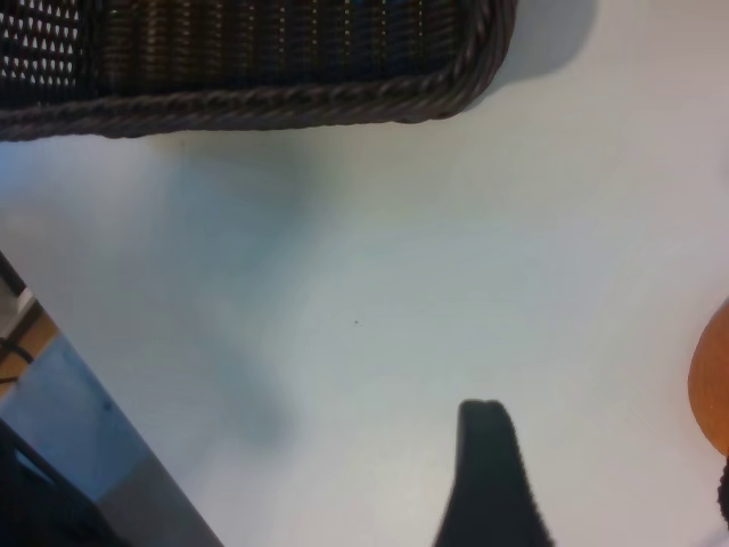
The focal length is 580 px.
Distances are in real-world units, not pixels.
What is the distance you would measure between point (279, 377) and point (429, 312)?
0.086m

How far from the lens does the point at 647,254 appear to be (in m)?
0.255

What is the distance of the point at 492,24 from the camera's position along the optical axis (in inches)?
9.21

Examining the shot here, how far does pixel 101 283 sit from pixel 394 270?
0.168 metres

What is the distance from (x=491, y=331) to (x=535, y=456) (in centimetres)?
6.3

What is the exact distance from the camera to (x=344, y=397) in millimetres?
293

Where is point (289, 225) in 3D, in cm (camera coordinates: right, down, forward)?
(-4.0, -1.8, 29.9)

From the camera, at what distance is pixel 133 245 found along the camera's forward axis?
0.325m

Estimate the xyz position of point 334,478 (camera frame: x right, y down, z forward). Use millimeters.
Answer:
(-17, 109, 294)

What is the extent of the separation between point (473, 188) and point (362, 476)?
0.151 metres

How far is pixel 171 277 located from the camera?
12.50 inches

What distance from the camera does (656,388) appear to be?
0.863ft

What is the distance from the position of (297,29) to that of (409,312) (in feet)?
0.477

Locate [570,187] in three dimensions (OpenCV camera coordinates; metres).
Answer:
(0.090, -0.032, 0.261)

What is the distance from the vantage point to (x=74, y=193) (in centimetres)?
33.8

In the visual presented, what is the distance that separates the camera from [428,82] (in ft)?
0.790

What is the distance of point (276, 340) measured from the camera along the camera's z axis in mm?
302

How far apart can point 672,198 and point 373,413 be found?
16.7 centimetres
